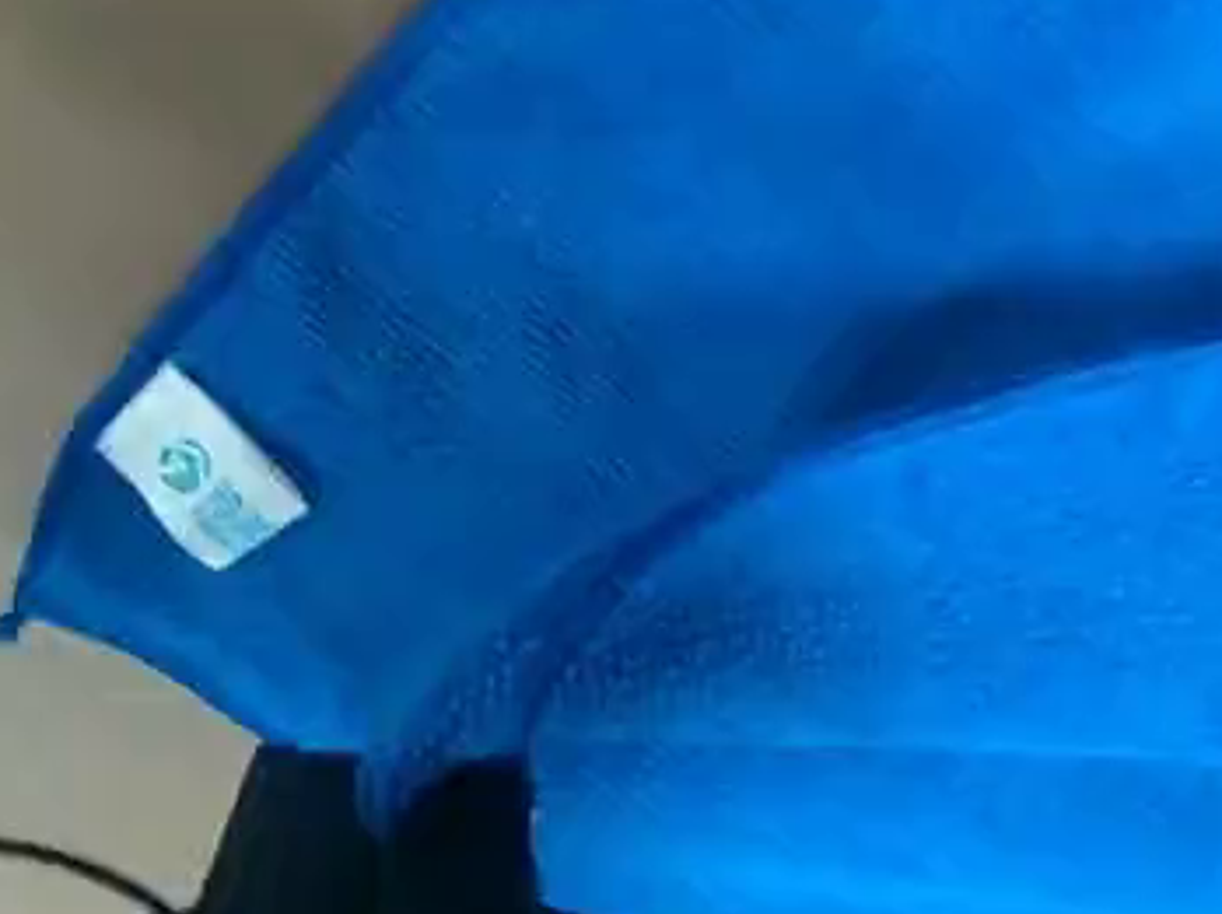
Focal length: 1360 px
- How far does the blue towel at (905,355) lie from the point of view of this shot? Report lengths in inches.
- It's about 8.2 in away.
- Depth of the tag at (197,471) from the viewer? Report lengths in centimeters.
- 23.1 cm or so.
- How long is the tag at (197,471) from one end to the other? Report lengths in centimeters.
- Roughly 3.4 cm.
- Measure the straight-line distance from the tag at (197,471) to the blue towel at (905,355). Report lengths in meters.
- I'd say 0.117 m.
